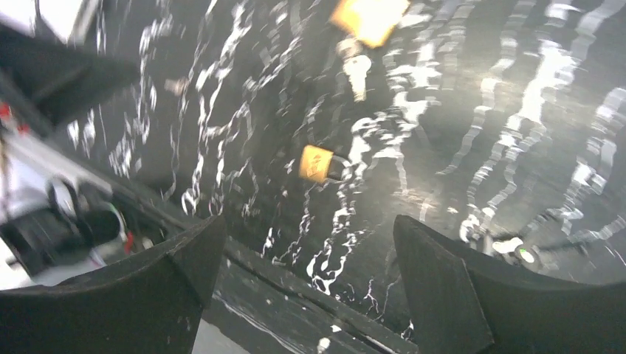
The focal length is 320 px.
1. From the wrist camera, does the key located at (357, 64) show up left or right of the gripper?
Right.
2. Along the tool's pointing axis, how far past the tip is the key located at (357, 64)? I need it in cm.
21.8 cm.
